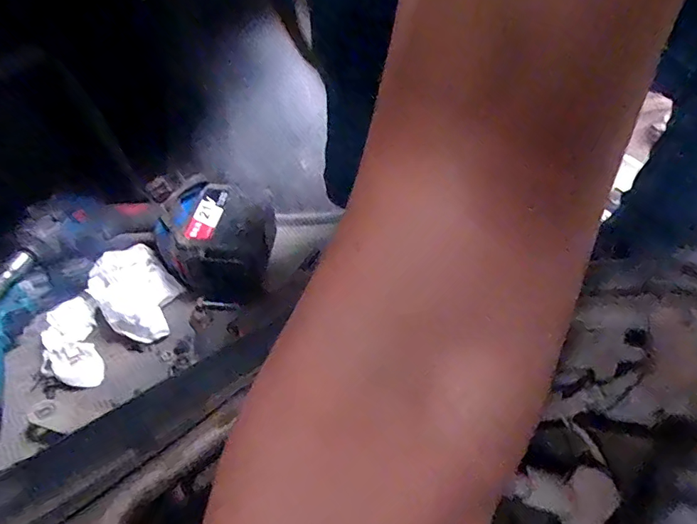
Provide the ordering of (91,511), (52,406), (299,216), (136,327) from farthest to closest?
(299,216) → (136,327) → (52,406) → (91,511)

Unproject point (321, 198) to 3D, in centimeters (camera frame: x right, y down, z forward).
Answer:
(-3.6, -8.3, 58.4)

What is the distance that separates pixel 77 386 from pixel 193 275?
0.154 meters

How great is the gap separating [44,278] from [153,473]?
387mm

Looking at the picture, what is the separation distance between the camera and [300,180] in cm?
56.9

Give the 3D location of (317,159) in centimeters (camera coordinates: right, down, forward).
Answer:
(-4.1, -13.6, 59.3)

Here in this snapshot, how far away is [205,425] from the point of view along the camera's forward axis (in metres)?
0.205

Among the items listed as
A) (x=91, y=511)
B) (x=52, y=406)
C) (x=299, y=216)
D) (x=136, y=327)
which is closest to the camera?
(x=91, y=511)

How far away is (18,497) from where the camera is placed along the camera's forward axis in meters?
0.181

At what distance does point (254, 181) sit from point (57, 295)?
0.252 metres

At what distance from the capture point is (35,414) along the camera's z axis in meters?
0.399

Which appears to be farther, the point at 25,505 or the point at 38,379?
the point at 38,379

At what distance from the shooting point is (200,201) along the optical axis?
49.1cm

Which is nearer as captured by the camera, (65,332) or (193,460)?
(193,460)

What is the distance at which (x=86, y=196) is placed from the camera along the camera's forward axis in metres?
0.485

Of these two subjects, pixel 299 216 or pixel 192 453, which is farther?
pixel 299 216

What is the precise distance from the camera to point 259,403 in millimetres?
162

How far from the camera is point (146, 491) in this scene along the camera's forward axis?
0.187 meters

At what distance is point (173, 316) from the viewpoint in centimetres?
49.2

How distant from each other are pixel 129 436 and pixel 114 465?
0.54 inches

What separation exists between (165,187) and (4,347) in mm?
243

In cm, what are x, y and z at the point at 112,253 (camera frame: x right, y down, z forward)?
(-25.2, -0.9, 48.0)

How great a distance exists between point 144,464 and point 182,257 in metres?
0.304
